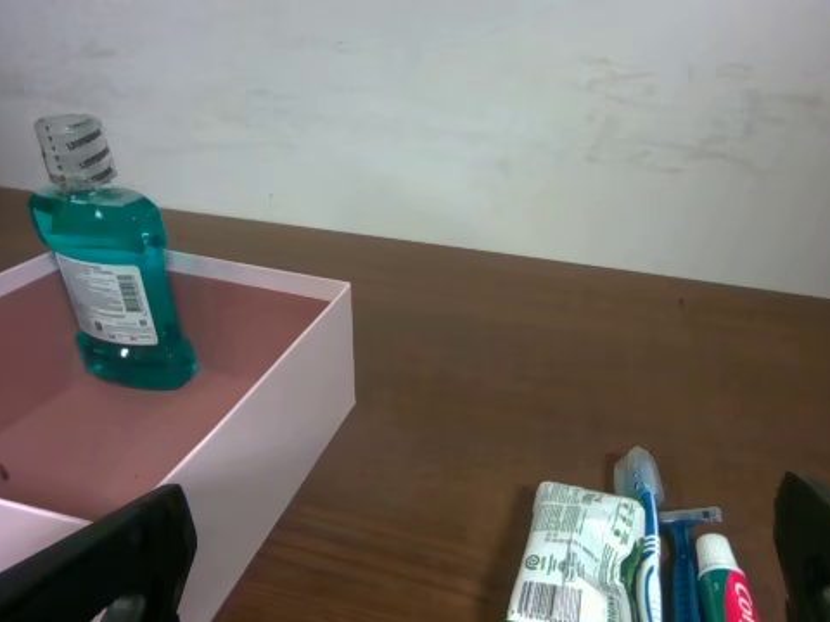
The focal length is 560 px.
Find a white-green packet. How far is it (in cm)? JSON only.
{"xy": [580, 562], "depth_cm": 24.6}
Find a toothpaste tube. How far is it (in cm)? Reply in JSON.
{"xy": [721, 581], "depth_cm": 25.6}
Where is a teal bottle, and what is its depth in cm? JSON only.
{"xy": [95, 218], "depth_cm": 31.1}
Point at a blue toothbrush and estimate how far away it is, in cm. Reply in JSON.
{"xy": [637, 484], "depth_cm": 31.3}
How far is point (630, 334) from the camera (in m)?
0.496
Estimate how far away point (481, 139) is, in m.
0.578
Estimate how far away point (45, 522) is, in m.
0.183
